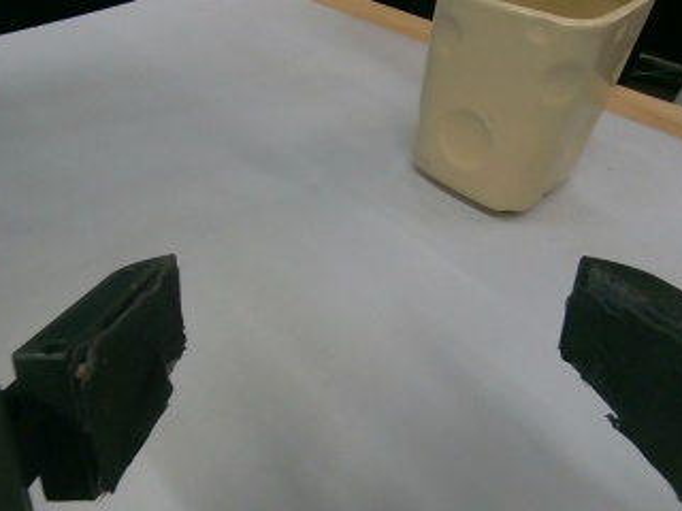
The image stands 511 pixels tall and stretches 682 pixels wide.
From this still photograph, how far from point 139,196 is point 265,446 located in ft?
0.561

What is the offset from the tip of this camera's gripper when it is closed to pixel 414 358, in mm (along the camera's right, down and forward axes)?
(27, 37, 91)

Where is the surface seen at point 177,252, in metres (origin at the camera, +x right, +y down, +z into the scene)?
(-0.087, -0.002, 0.242)

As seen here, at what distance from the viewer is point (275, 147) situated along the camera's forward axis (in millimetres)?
310

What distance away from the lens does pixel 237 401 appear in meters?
0.187

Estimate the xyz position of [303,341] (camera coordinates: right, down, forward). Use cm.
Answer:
(-1.7, 3.9, 20.8)

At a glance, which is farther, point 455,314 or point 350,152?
point 350,152

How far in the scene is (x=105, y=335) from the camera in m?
0.066

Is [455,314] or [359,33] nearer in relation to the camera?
[455,314]

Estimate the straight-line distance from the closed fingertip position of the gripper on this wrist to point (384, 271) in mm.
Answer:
126

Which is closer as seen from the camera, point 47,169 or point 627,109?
point 47,169

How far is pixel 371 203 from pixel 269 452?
0.152 m

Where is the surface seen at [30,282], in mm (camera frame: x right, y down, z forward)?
(-156, 13, 225)

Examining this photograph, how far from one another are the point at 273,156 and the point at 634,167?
0.237 metres

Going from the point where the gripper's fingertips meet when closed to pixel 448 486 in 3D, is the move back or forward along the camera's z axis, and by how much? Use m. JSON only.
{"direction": "forward", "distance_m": 0.055}

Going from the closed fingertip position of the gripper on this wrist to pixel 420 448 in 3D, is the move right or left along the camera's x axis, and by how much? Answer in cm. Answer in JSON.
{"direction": "right", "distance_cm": 2.6}

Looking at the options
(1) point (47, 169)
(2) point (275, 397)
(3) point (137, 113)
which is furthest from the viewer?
(3) point (137, 113)

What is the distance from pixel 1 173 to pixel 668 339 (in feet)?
1.130

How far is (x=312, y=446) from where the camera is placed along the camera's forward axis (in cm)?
17.6

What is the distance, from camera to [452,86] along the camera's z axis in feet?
0.780

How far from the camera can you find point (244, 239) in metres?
0.250

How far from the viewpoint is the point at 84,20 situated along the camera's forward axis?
1.472 ft

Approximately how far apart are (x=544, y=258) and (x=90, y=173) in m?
0.274

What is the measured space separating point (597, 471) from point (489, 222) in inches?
5.36

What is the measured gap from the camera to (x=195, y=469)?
0.168 meters

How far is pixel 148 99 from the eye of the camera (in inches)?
13.78

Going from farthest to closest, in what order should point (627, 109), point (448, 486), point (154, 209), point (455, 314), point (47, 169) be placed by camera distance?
point (627, 109) → point (47, 169) → point (154, 209) → point (455, 314) → point (448, 486)
